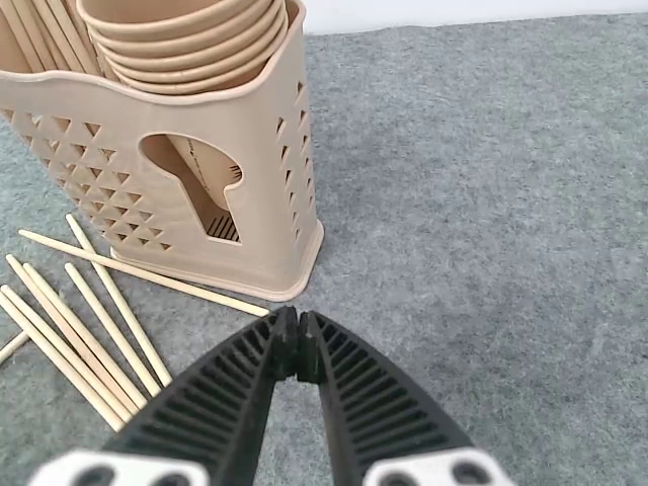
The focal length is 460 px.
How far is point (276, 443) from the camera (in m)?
0.243
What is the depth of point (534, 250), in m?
0.308
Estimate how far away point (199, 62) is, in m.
0.163
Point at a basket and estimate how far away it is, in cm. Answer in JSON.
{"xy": [254, 182], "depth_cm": 20.8}
